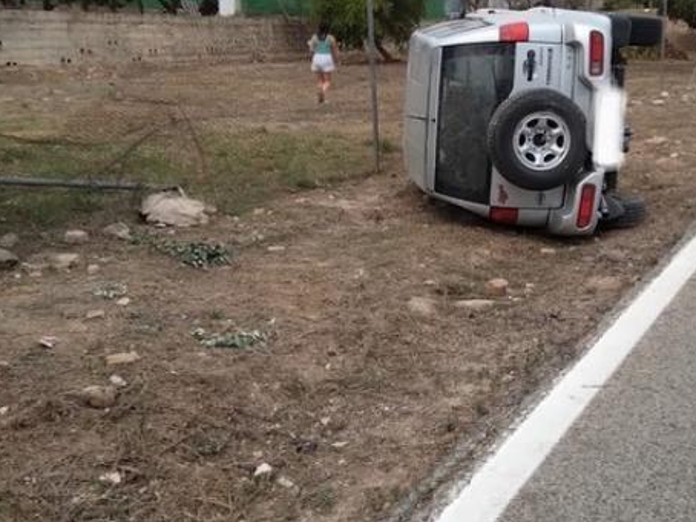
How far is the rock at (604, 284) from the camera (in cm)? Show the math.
Opposite edges: (584, 284), (623, 284)
Real size ≈ 25.4 cm
Size in pixels = 623 − 584 = 39 px
Focal length ≈ 1050 px
Distance from the camera = focal length × real size ÷ size in pixels = 1050 × 25.4 ÷ 39 = 683.8 cm
